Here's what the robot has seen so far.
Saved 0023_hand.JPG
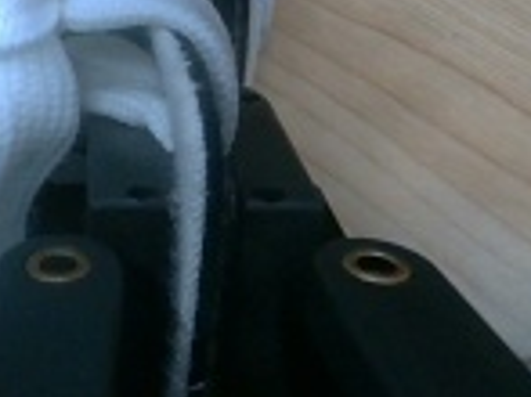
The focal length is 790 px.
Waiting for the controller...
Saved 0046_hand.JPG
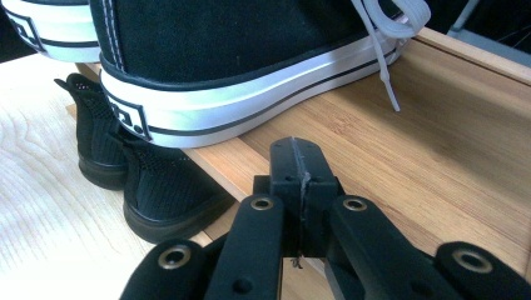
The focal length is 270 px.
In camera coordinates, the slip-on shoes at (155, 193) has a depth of 9.2 inches.
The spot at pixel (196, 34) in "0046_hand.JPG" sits 3.8 inches from the camera.
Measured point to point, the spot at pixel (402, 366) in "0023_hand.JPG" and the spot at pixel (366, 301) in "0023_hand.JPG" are 0.3 inches apart.
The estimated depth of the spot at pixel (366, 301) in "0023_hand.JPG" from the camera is 2.8 inches.
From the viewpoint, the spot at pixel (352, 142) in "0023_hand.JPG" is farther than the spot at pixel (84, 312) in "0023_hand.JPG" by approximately 4.3 inches.
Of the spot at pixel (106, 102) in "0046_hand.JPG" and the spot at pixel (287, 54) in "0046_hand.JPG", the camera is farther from the spot at pixel (106, 102) in "0046_hand.JPG".
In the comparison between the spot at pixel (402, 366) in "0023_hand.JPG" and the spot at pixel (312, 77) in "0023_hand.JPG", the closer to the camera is the spot at pixel (402, 366) in "0023_hand.JPG".
